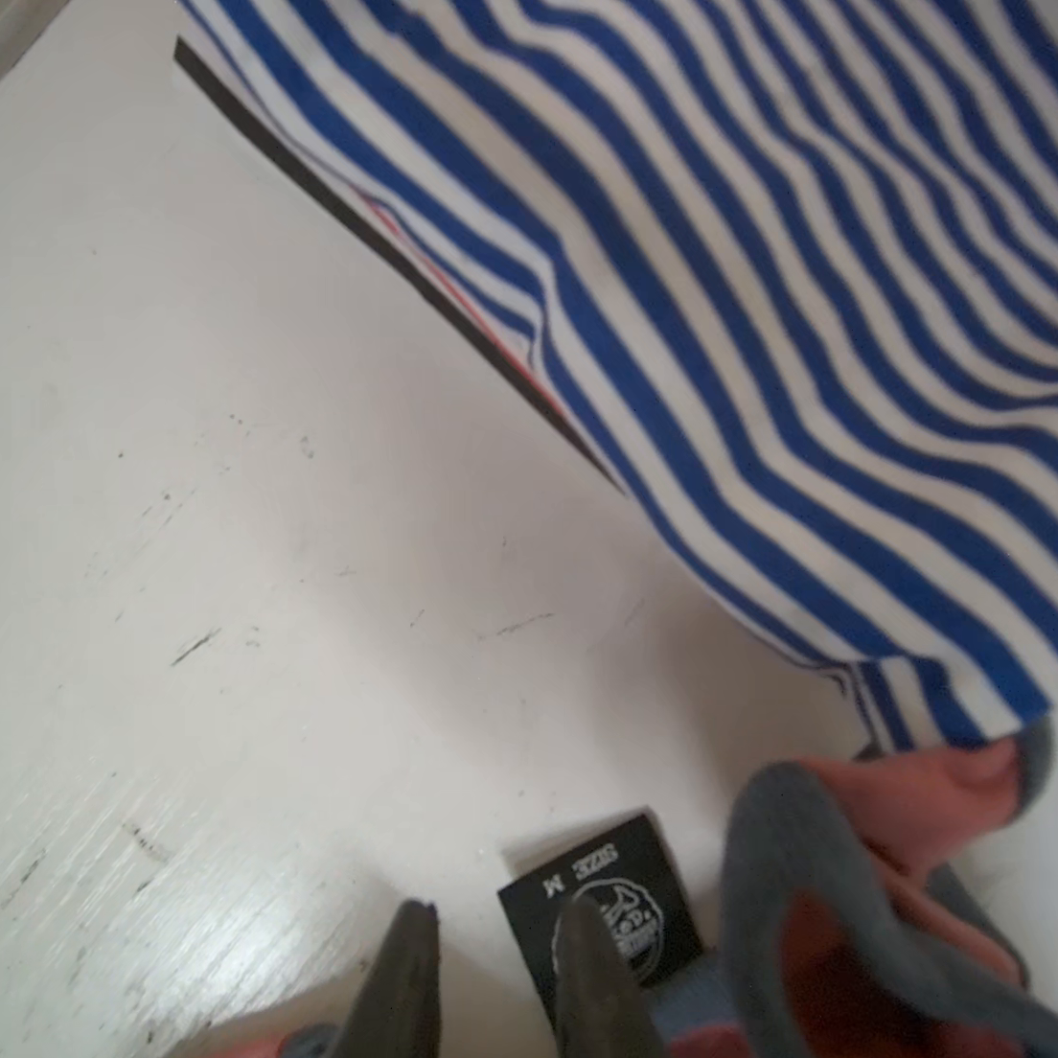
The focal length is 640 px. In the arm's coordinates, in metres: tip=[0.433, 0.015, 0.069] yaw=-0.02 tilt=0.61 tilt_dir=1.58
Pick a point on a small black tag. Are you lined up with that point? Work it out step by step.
Small black tag: at (613, 868)
Spot straight below the gripper: (499, 838)
Offset right in the picture ≈ 0.026 m
Offset up in the picture ≈ -0.004 m
Picture right, in the arm's axes = (cos(yaw), sin(yaw)) = (cos(-0.02), sin(-0.02)) = (1.000, -0.020)
Picture up, in the arm's axes = (-sin(yaw), cos(yaw)) = (0.020, 1.000)
Move = offset right × picture right + offset up × picture up = 0.026 × (1.000, -0.020) + (-0.004) × (0.020, 1.000) = (0.026, -0.005) m
New position = tip + move = (0.433, 0.015) + (0.026, -0.005) = (0.459, 0.010) m
Length of the move = √(0.026² + (-0.005)²) = 0.026 m
Lined up (within 0.02 m)? 0.026 ≥ 0.02, so no
